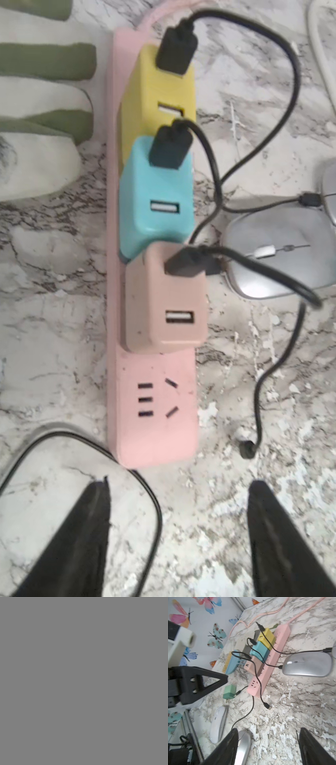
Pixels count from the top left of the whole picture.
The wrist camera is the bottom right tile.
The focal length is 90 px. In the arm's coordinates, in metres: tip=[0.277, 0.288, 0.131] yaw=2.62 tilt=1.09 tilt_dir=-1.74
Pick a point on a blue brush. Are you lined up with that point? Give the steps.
Blue brush: pixel (232, 662)
Where the gripper would land if lowered vertically: (301, 736)
Offset right in the picture ~ -0.263 m
Offset up in the picture ~ 0.281 m
Picture right, in the arm's axes = (cos(yaw), sin(yaw)) = (cos(2.62), sin(2.62)) = (-0.867, 0.498)
Picture up, in the arm's axes = (-sin(yaw), cos(yaw)) = (-0.498, -0.867)
Move = offset right * picture right + offset up * picture up = -0.263 * (-0.867, 0.498) + 0.281 * (-0.498, -0.867) = (0.088, -0.375) m
Target = tip + move = (0.277, 0.288) + (0.088, -0.375) = (0.365, -0.087) m
Length of the move = sqrt(0.088**2 + (-0.375)**2) = 0.385 m
Lined up (within 0.02 m)? 0.385 >= 0.02, so no
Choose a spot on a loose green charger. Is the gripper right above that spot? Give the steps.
Loose green charger: pixel (229, 691)
Where the gripper would land if lowered vertically: (301, 736)
Offset right in the picture ~ -0.223 m
Offset up in the picture ~ 0.129 m
Picture right, in the arm's axes = (cos(yaw), sin(yaw)) = (cos(2.62), sin(2.62)) = (-0.867, 0.498)
Picture up, in the arm's axes = (-sin(yaw), cos(yaw)) = (-0.498, -0.867)
Move = offset right * picture right + offset up * picture up = -0.223 * (-0.867, 0.498) + 0.129 * (-0.498, -0.867) = (0.129, -0.223) m
Target = tip + move = (0.277, 0.288) + (0.129, -0.223) = (0.406, 0.065) m
Length of the move = sqrt(0.129**2 + (-0.223)**2) = 0.258 m
Lined up (within 0.02 m)? 0.258 >= 0.02, so no
